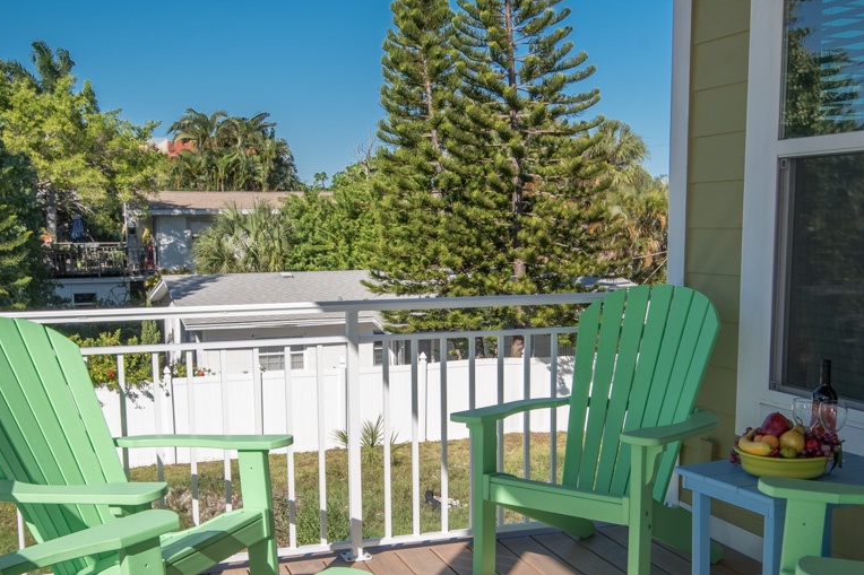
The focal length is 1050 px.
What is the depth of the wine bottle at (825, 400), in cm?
297.0
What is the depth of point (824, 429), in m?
3.043
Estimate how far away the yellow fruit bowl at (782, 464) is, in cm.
278.1
